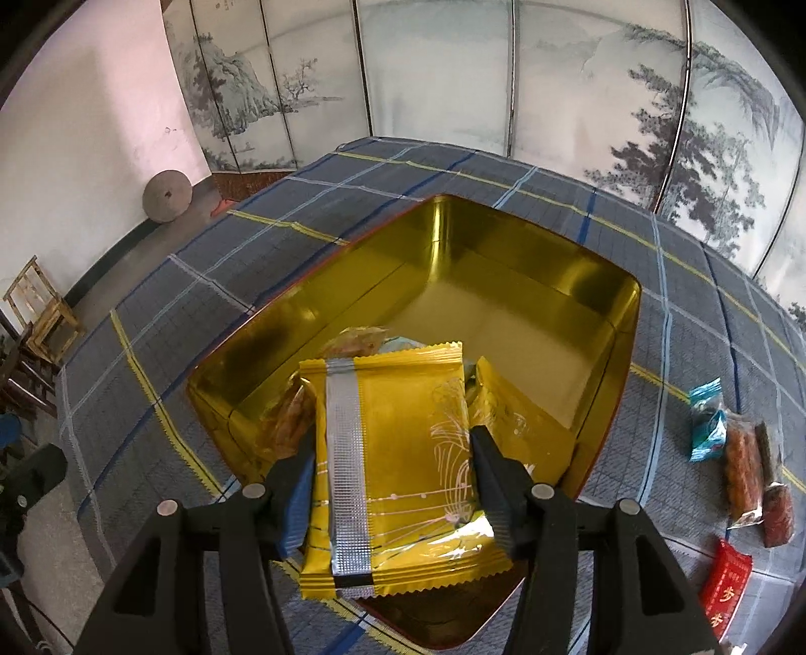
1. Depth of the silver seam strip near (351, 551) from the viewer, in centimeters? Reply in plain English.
The estimated depth of the silver seam strip near (351, 551) from the camera is 8.0 centimeters.
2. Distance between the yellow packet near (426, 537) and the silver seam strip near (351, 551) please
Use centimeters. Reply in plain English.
The 3D distance between the yellow packet near (426, 537) and the silver seam strip near (351, 551) comes to 2.4 centimeters.
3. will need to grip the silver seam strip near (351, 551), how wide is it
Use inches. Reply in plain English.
To grasp the silver seam strip near (351, 551), the gripper must open about 0.5 inches.
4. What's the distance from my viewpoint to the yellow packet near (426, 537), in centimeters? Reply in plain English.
The z-distance from the camera to the yellow packet near (426, 537) is 8.5 centimeters.
